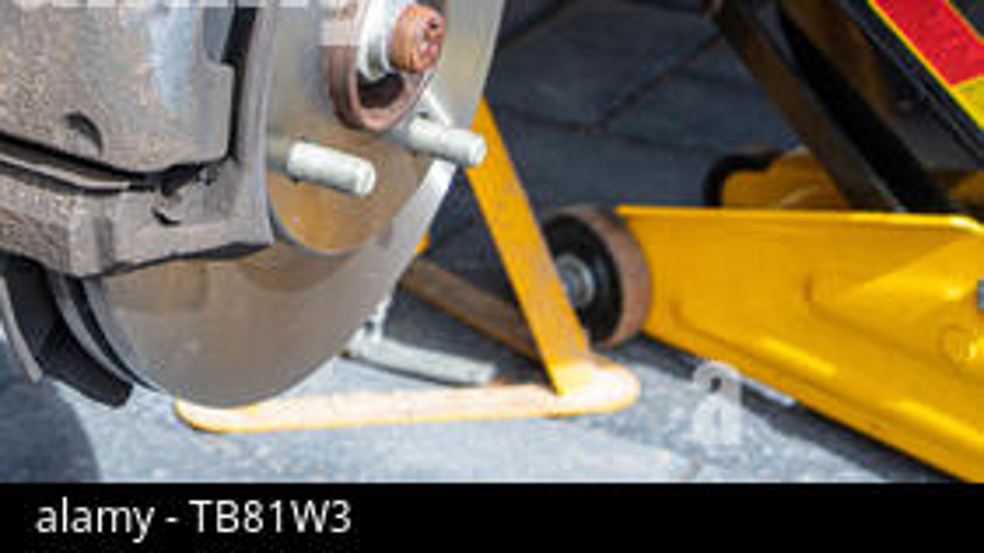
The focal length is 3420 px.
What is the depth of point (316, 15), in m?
1.053
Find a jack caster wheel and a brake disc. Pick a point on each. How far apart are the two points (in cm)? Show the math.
Jack caster wheel: pixel (600, 271), depth ≈ 147.3 cm
Brake disc: pixel (292, 89), depth ≈ 105.4 cm
Difference across the image ≈ 17.1 cm
Depth difference = 147.3 - 105.4 = 41.9 cm
Distance = sqrt(difference across the image^2 + depth difference^2) = sqrt(17.1^2 + 41.9^2) = 45.3 cm
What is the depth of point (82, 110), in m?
0.995
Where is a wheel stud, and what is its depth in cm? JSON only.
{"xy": [327, 169], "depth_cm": 105.0}
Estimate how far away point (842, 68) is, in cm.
142.2
